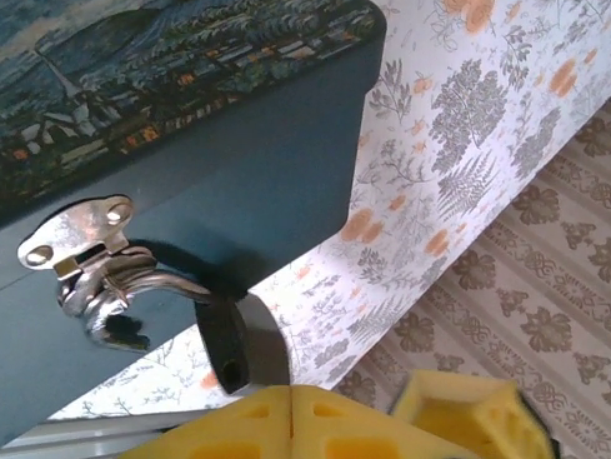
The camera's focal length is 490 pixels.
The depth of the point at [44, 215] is 8.3 centimeters.
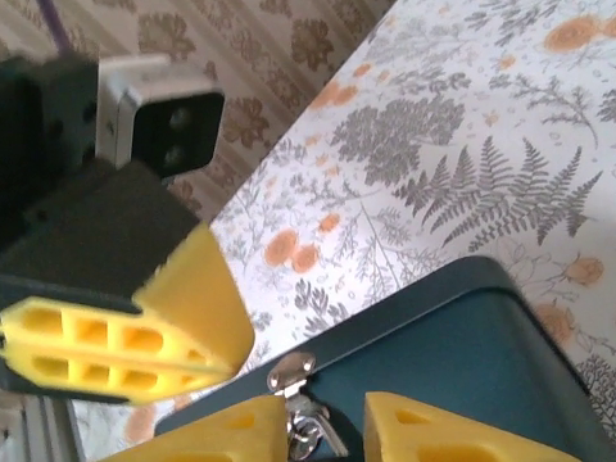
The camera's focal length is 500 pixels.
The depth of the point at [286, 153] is 57.4 centimeters.
